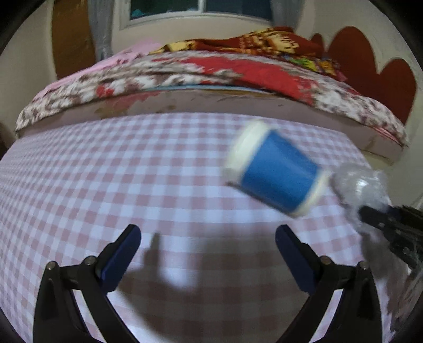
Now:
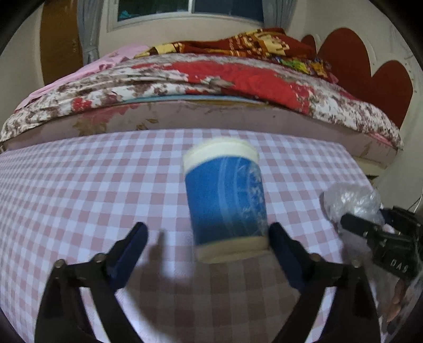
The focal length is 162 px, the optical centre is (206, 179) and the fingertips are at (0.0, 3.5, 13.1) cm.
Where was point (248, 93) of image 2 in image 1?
[257, 84]
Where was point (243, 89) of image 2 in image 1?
[253, 80]
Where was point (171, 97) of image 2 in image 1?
[188, 86]
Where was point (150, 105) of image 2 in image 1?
[169, 93]
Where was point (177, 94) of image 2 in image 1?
[193, 84]
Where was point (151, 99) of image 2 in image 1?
[169, 87]
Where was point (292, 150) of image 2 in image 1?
[296, 132]
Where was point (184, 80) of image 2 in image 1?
[199, 72]
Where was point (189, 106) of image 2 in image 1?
[203, 95]
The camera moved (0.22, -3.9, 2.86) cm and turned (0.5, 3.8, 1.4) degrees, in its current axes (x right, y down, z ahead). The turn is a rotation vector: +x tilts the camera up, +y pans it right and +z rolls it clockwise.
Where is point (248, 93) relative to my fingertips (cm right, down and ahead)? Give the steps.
Match in image 1: (257, 84)
Lens distortion: too large to triangulate
Depth by eye: about 27.5 cm
Right of the camera: about 8.1 cm
Down from the camera: about -16.8 cm
Offset = (right, down, depth) - fingertips = (8.1, -16.8, 27.5) - (0.0, 3.5, 13.1) = (8.1, -20.3, 14.4) cm
Between the fingers? no
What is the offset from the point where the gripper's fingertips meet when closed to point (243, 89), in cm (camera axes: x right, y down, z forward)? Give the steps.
Match in image 1: (253, 80)
Lens distortion: too large to triangulate
Depth by eye: about 27.0 cm
Right of the camera: about 7.1 cm
Down from the camera: about -17.5 cm
Offset = (right, down, depth) - fingertips = (7.1, -17.5, 27.0) - (0.0, 3.5, 13.1) = (7.1, -21.0, 13.9) cm
Between the fingers? no
